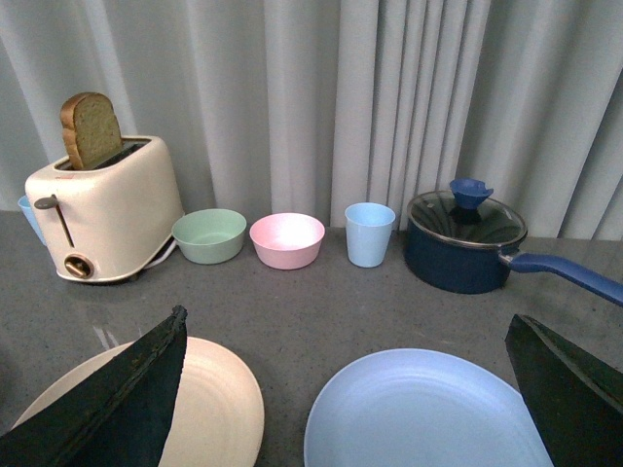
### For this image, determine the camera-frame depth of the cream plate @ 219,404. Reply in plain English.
Looks like 38.4 centimeters.

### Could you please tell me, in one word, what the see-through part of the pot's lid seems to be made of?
Glass

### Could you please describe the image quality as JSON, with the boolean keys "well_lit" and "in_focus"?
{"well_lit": true, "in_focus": true}

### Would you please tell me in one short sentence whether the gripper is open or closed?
The gripper is open.

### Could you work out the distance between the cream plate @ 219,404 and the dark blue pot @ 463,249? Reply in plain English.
About 35.2 centimeters, straight-line.

